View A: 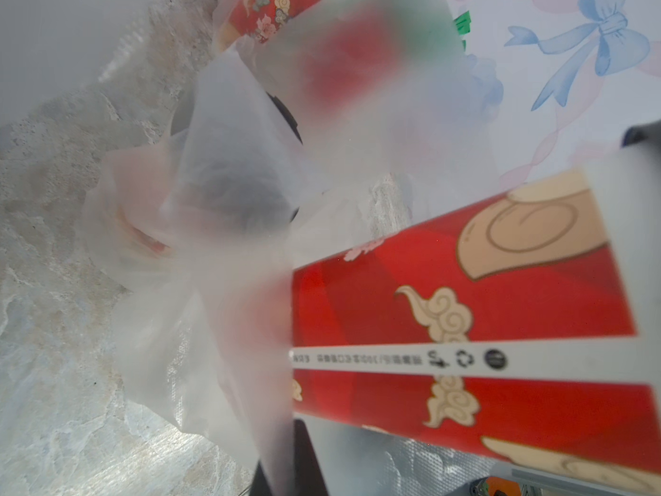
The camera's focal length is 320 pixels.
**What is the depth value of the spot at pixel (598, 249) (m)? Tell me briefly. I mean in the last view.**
Around 0.060 meters.

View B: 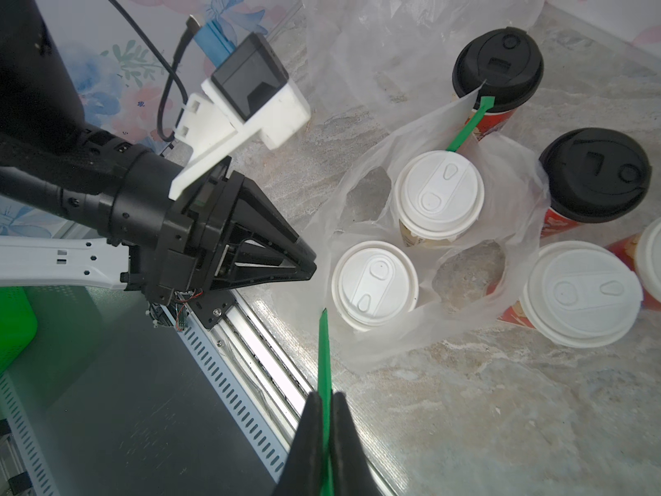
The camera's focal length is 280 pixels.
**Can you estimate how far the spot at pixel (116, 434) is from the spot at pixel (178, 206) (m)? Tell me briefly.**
Somewhere around 0.553 meters.

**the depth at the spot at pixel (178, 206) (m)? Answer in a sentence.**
Its depth is about 0.160 meters.

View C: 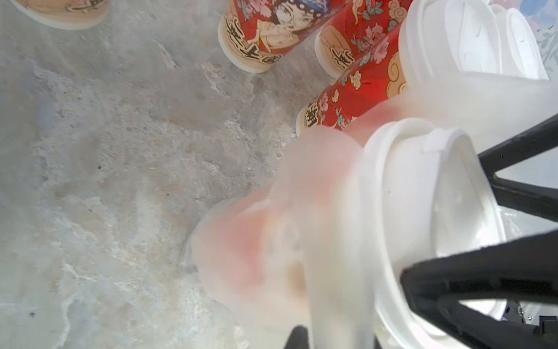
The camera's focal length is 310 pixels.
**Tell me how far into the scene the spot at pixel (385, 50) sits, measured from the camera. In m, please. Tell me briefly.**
Looks like 0.202 meters.

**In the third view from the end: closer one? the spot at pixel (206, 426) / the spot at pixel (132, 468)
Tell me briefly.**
The spot at pixel (132, 468), it seems.

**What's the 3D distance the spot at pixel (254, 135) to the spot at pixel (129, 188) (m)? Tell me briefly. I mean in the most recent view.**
Around 0.107 meters, point to point.

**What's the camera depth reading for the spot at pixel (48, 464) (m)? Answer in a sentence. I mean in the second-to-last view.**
I'd say 0.506 meters.

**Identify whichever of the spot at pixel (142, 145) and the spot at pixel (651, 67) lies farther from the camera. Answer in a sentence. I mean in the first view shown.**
The spot at pixel (651, 67) is the farther one.

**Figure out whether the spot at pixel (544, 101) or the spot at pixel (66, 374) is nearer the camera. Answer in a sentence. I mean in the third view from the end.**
The spot at pixel (66, 374) is nearer.

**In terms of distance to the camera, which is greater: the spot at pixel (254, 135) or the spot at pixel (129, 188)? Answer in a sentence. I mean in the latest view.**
The spot at pixel (254, 135) is more distant.

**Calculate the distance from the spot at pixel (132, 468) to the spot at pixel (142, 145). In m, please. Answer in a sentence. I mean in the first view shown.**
That's roughly 0.272 meters.

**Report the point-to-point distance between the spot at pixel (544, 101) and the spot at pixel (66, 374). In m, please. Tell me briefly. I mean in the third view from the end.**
Around 0.795 meters, point to point.

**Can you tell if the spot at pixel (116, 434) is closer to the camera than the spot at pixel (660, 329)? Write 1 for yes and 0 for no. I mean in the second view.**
0

